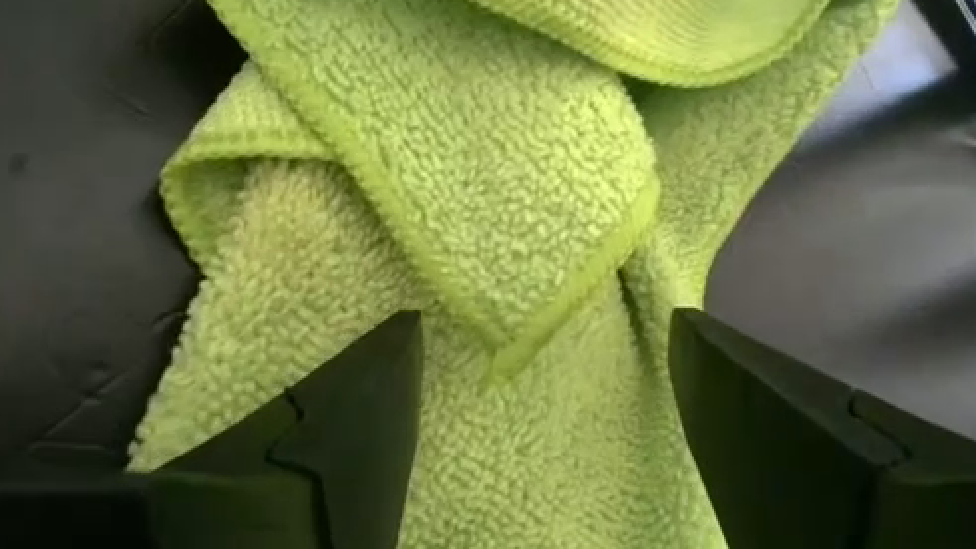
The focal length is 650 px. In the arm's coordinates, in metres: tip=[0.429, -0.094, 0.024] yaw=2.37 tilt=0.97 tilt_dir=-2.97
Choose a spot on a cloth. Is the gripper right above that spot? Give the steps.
Cloth: at (505, 267)
Going straight down, the gripper lands at: (535, 348)
Gap right in the picture: about -0.011 m
Gap up in the picture: about 0.011 m
Picture right, in the arm's axes = (cos(yaw), sin(yaw)) = (cos(2.37), sin(2.37)) = (-0.717, 0.697)
Picture up, in the arm's axes = (-sin(yaw), cos(yaw)) = (-0.697, -0.717)
Move = gap right * picture right + gap up * picture up = -0.011 * (-0.717, 0.697) + 0.011 * (-0.697, -0.717) = (0.000, -0.016) m
Target = tip + move = (0.429, -0.094) + (0.000, -0.016) = (0.429, -0.110) m
Distance to move = sqrt(0.000^2 + (-0.016)^2) = 0.016 m
Lined up (within 0.02 m)? 0.016 < 0.02, so yes
